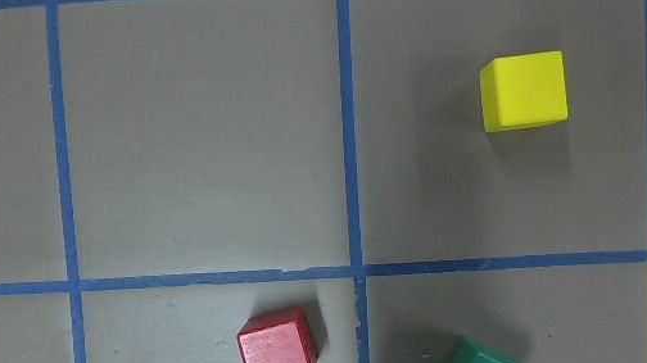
### To get to the red block @ <276, 345>, does the yellow block @ <521, 86> need to travel up or down in the frame?
Down.

### Looking at this image, is the red block @ <276, 345> placed to the right or the left of the yellow block @ <521, 86>?
Left.

### Do you think the yellow block @ <521, 86> is too wide for the gripper fingers if they open to 3.4 cm?
Yes.

